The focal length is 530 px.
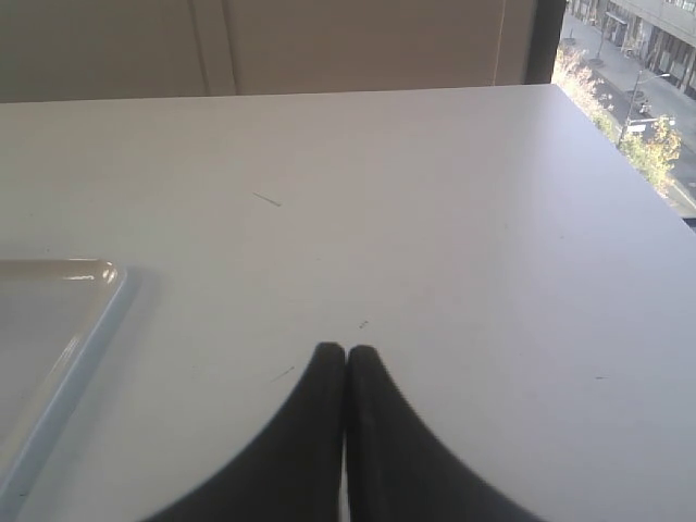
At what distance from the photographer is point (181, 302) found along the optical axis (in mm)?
356

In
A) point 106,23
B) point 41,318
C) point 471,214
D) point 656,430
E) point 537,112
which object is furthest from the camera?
point 106,23

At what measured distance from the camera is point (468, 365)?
0.975 ft

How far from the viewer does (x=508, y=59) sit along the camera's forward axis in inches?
35.24

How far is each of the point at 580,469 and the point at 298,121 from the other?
45.4 centimetres

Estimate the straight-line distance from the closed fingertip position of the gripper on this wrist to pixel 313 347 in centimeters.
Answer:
19.8

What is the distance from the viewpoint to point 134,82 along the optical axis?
0.903 meters

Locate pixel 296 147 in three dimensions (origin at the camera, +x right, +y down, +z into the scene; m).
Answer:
(-0.051, -0.092, 0.541)

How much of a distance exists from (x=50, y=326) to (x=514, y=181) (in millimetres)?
367

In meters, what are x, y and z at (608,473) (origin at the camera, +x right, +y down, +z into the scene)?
(0.117, 0.105, 0.242)

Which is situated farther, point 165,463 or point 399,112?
point 399,112

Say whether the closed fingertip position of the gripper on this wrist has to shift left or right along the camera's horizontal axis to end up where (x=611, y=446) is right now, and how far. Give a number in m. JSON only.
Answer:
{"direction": "right", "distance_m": 0.124}

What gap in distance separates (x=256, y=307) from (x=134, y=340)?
0.075 m

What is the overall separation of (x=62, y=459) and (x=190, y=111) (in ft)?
1.504

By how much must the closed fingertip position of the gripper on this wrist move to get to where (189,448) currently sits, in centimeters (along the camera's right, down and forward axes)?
(-7.6, 7.1, 14.5)

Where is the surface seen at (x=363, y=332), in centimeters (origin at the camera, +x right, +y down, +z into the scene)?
(1.0, 5.6, 32.2)

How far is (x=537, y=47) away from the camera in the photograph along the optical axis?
90.2 cm

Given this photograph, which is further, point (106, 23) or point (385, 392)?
point (106, 23)

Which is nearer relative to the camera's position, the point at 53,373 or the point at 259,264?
the point at 53,373

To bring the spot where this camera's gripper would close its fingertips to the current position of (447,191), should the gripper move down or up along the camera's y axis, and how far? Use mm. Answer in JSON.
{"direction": "up", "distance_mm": 71}

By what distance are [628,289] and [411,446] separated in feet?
1.020

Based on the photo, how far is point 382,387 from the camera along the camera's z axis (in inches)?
3.78

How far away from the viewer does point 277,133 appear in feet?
1.884

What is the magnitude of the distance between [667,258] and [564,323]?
104mm

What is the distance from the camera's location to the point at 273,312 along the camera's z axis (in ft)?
1.121

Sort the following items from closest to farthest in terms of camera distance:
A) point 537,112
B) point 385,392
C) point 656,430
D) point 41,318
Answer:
point 385,392 < point 656,430 < point 41,318 < point 537,112

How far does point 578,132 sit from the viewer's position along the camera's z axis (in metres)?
0.529
